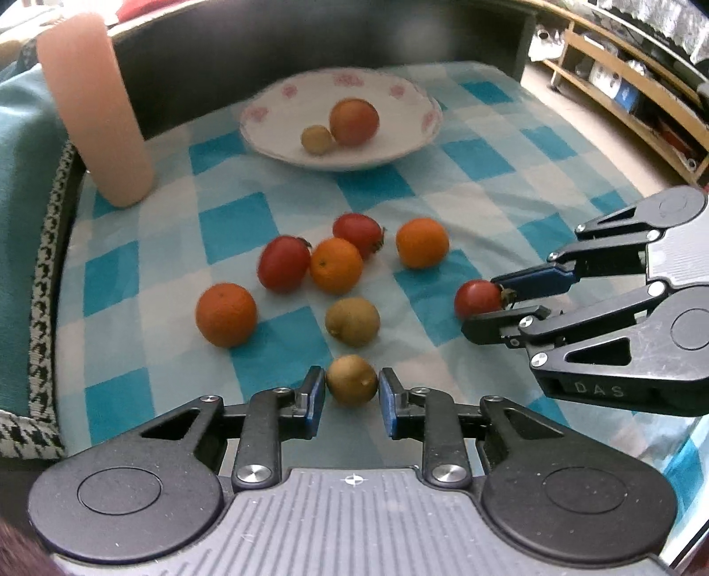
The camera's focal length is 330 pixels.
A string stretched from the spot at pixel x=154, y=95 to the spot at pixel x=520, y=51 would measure 52.0 centimeters.
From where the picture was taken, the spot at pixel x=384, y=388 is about 12.4 centimeters away.
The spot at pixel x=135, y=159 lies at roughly 21.9 centimeters from the camera.
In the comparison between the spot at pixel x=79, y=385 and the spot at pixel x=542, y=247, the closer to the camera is the spot at pixel x=79, y=385.
